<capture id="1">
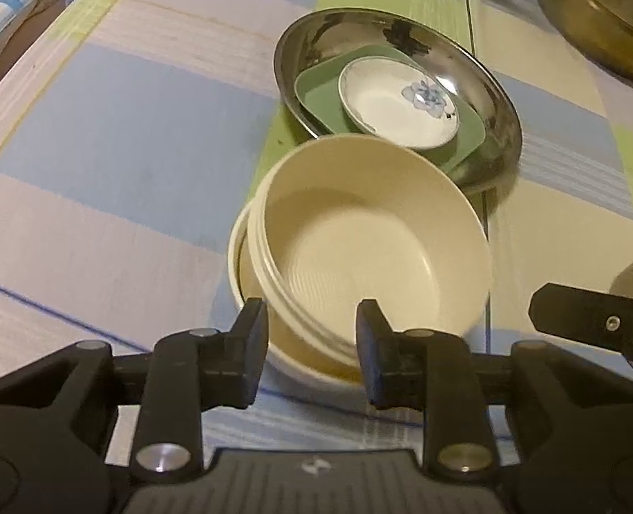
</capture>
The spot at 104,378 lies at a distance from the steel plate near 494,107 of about 16 inches.
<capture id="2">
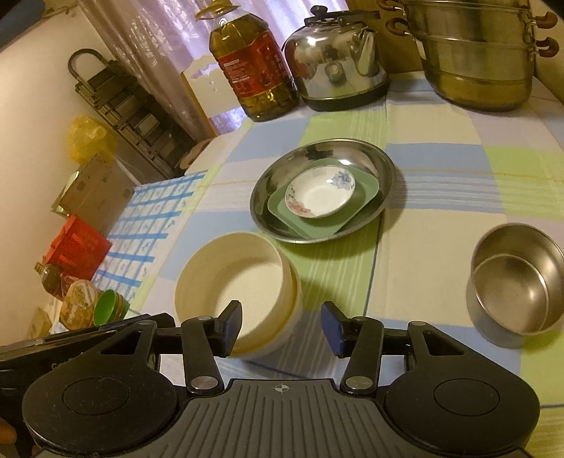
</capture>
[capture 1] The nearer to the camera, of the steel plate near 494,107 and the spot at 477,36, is the steel plate near 494,107.
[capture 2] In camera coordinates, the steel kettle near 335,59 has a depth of 17 inches.
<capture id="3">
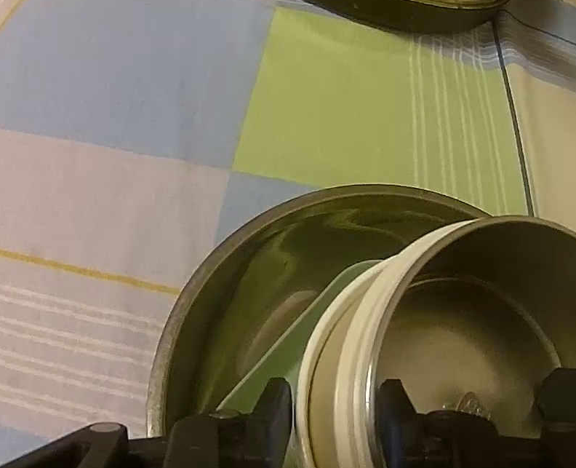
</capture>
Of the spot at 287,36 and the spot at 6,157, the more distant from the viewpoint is the spot at 287,36.
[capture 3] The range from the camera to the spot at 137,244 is 10 inches.
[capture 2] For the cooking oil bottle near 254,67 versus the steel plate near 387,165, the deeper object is the cooking oil bottle.
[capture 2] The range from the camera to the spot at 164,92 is 71 inches.
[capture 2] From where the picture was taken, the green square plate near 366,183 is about 14 inches away.
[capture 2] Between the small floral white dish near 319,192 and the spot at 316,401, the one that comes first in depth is the spot at 316,401.
